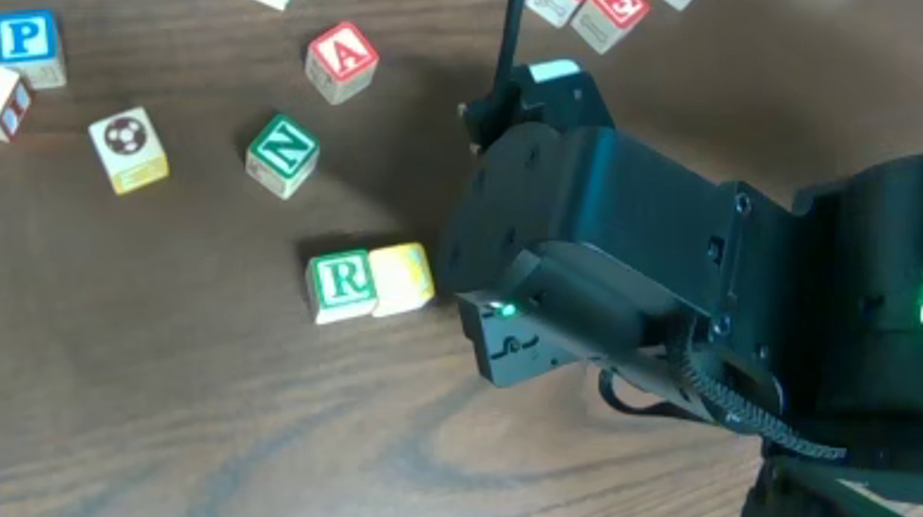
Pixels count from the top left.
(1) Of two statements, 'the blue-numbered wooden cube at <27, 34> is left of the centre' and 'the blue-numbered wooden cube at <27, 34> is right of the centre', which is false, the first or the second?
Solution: the second
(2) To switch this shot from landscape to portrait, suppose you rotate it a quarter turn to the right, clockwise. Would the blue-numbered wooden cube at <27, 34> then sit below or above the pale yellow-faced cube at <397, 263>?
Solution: above
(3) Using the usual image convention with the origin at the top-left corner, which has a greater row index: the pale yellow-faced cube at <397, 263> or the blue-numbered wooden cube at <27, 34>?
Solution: the pale yellow-faced cube
